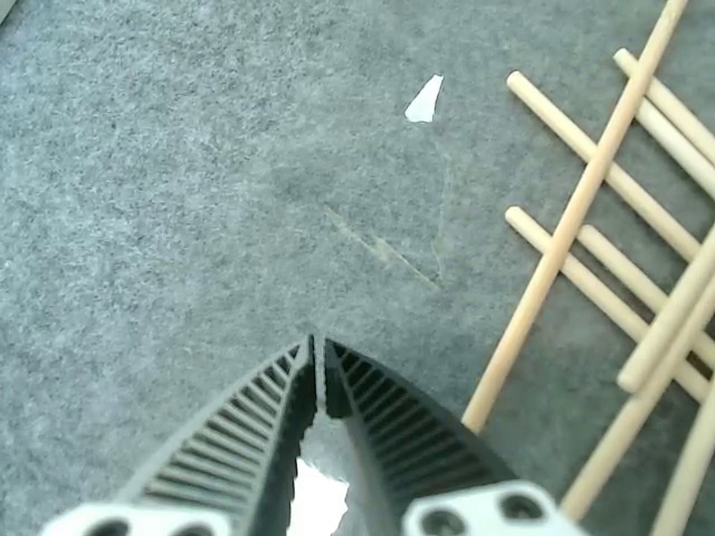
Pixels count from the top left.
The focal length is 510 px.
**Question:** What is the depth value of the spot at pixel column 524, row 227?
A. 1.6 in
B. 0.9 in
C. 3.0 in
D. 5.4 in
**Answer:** D

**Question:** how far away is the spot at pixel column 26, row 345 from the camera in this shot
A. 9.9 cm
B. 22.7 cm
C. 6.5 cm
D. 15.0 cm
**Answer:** D

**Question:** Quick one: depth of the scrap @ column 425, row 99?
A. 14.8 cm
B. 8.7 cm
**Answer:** A

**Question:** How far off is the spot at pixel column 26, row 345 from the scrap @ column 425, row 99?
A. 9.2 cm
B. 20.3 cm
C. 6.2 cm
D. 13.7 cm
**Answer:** D

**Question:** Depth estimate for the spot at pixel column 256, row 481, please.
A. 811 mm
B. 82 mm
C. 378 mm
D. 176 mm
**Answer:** B

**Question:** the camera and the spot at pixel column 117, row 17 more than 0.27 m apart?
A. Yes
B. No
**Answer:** B

